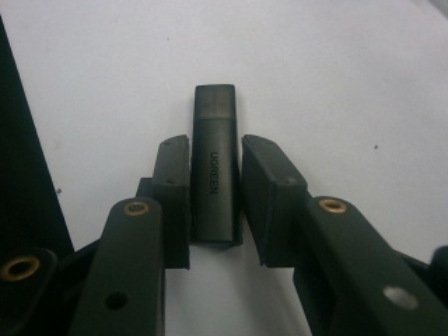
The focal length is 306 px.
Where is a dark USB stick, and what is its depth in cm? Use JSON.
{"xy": [214, 119], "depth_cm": 10.2}
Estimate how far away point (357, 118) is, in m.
0.12
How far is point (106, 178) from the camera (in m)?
0.12
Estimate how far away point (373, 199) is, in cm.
10.3
